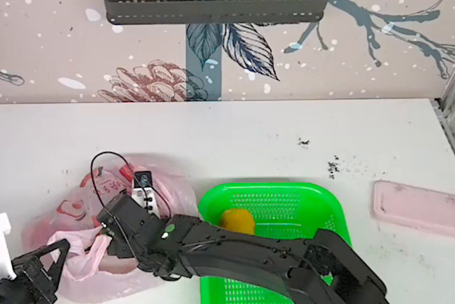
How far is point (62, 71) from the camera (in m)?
1.222
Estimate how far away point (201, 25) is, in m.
1.139
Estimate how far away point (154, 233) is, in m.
0.760
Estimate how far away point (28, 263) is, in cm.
66.3
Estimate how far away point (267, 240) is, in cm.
62.5
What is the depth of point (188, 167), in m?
1.125
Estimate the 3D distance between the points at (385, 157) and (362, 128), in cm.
10.5
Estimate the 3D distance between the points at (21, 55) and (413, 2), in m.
0.884
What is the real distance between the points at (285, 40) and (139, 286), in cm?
66.0
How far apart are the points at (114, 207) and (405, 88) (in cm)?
86.3
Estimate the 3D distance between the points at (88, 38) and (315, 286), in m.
0.812
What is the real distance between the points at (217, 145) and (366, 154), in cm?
33.9
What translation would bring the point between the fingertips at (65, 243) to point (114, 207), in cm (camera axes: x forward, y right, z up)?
-1.8, 7.7, 5.6
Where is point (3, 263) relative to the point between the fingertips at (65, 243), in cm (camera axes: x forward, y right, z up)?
-8.5, -6.4, -1.1
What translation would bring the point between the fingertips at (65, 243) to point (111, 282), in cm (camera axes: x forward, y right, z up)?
6.7, 6.0, -7.7
